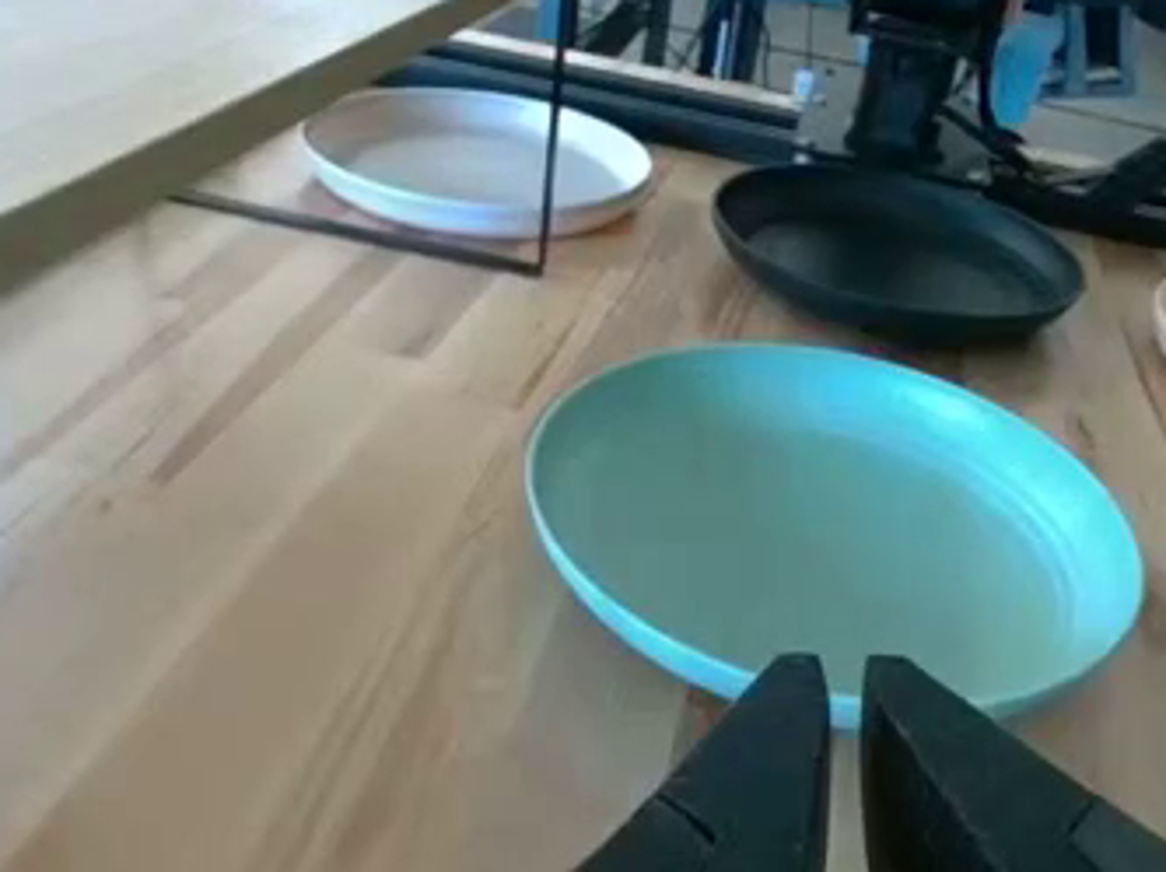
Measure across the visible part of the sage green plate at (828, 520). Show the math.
Real size ≈ 19.0 cm
Edge pixels: (528, 454), (1136, 620)
Size in the image = √((1136 - 528)² + (620 - 454)²) = 630 px
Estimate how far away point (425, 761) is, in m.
0.287
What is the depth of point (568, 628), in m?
0.337
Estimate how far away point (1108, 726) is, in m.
0.338
